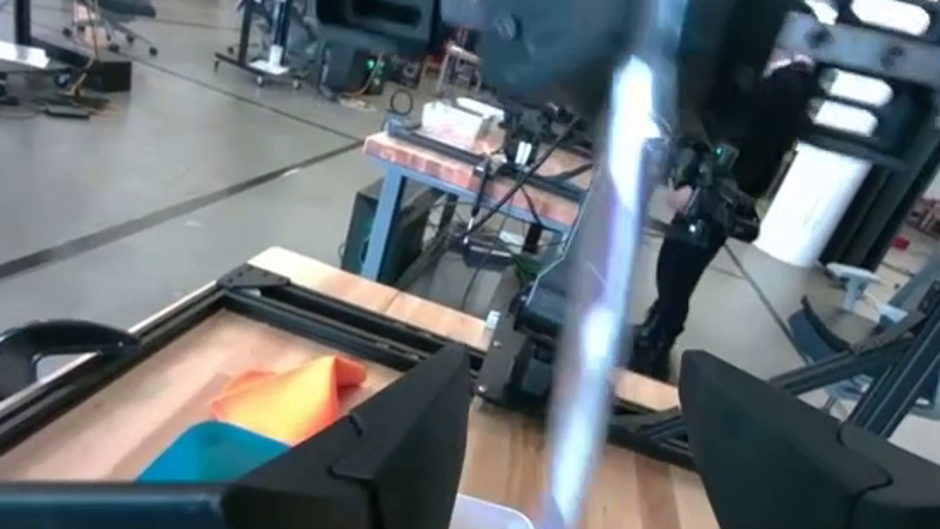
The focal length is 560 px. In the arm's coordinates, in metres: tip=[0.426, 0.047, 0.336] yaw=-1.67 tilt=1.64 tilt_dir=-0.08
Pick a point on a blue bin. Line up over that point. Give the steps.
Blue bin: at (218, 451)
Going straight down, the gripper lands at: (578, 381)
Gap right in the image ≈ -0.167 m
Gap up in the image ≈ 0.246 m (as if seen from straight overhead; perspective puts the point's pixel below the landing spot)
Image right, in the arm's axes = (cos(yaw), sin(yaw)) = (cos(-1.67), sin(-1.67)) = (-0.099, -0.995)
Image up, in the arm's axes = (-sin(yaw), cos(yaw)) = (0.995, -0.099)
Move = gap right * image right + gap up * image up = -0.167 * (-0.099, -0.995) + 0.246 * (0.995, -0.099) = (0.261, 0.142) m
Target = tip + move = (0.426, 0.047) + (0.261, 0.142) = (0.687, 0.189) m
Distance to move = sqrt(0.261^2 + 0.142^2) = 0.297 m
Lined up already (within 0.02 m)? 0.297 >= 0.02, so no
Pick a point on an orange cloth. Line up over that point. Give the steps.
Orange cloth: at (281, 406)
Going straight down, the gripper lands at: (578, 381)
Gap right in the image ≈ -0.146 m
Gap up in the image ≈ 0.298 m (as if seen from straight overhead; perspective puts the point's pixel below the landing spot)
Image right, in the arm's axes = (cos(yaw), sin(yaw)) = (cos(-1.67), sin(-1.67)) = (-0.099, -0.995)
Image up, in the arm's axes = (-sin(yaw), cos(yaw)) = (0.995, -0.099)
Move = gap right * image right + gap up * image up = -0.146 * (-0.099, -0.995) + 0.298 * (0.995, -0.099) = (0.311, 0.116) m
Target = tip + move = (0.426, 0.047) + (0.311, 0.116) = (0.737, 0.163) m
Distance to move = sqrt(0.311^2 + 0.116^2) = 0.332 m
Lined up already (within 0.02 m)? 0.332 >= 0.02, so no
